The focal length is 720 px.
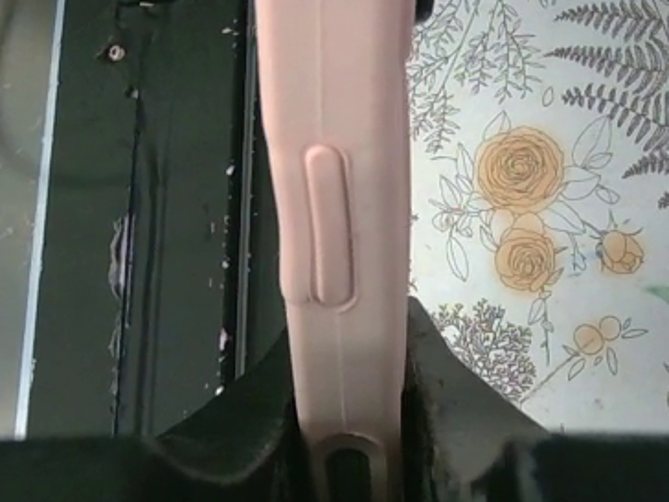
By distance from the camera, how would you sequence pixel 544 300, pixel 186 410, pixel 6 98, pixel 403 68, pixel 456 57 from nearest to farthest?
pixel 403 68, pixel 544 300, pixel 456 57, pixel 186 410, pixel 6 98

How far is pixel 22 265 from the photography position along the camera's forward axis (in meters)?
0.420

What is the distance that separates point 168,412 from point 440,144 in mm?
190

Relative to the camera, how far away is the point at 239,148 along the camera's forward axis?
0.382 m

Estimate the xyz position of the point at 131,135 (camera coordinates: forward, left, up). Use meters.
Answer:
(0.403, 0.113, 0.065)

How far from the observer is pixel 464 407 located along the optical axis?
0.088m

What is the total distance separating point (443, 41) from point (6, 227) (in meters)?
0.274

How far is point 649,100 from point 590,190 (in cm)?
4.6

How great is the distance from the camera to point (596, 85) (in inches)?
12.27

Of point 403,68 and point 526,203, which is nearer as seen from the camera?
point 403,68

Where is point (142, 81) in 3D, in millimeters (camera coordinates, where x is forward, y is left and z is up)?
(406, 108, 95)

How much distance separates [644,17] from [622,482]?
32.2 cm

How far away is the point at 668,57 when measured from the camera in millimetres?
301

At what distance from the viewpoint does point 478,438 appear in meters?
0.077

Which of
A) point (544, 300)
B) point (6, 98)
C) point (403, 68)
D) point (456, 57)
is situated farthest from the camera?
point (6, 98)

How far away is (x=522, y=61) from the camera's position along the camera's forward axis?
1.071ft

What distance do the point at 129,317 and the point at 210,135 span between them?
0.105m

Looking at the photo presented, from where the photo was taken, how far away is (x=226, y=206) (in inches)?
14.80

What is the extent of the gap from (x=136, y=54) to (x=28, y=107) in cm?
8.2

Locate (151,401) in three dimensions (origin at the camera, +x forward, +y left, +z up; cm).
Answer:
(37.3, 9.3, -7.6)

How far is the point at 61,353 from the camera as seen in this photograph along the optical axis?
39.8 cm

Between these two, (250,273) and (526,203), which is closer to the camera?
(526,203)

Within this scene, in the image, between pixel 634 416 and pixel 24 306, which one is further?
pixel 24 306
